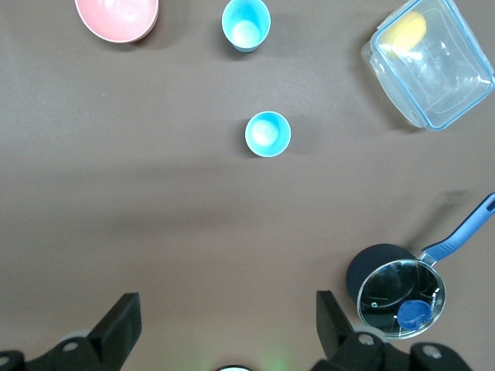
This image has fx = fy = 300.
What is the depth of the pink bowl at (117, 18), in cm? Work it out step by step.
Physical size ≈ 12.5 cm
Edges: (83, 21), (155, 21)
Size in pixels = 155 - 83 = 72 px
Depth = focal length × physical size / size in pixels = 300 × 12.5 / 72 = 52.1 cm
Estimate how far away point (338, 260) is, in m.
0.639
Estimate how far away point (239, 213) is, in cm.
61.7
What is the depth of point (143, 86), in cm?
56.3
